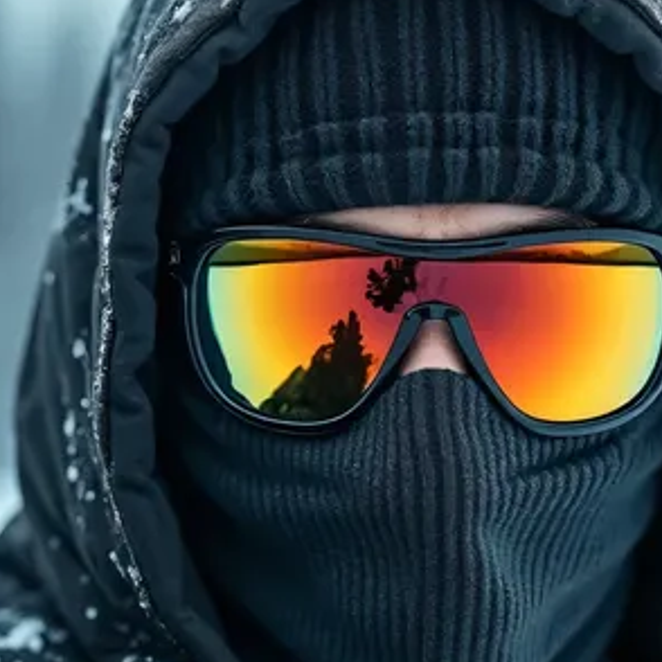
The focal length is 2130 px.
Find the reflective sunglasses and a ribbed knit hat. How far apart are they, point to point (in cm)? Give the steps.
Reflective sunglasses: at (381, 296), depth: about 60.3 cm
Ribbed knit hat: at (426, 104), depth: about 60.9 cm
Offset across the image: about 5.6 cm
Depth offset = 60.9 - 60.3 = 0.6 cm
Total distance = sqrt(offset across the image^2 + depth offset^2) = sqrt(5.6^2 + 0.6^2) = 5.6 cm
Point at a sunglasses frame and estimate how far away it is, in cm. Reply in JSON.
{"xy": [435, 309], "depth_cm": 60.4}
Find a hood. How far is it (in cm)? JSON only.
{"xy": [109, 260], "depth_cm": 60.3}
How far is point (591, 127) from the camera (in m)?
0.615
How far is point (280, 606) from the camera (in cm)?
62.5
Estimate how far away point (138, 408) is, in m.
0.612
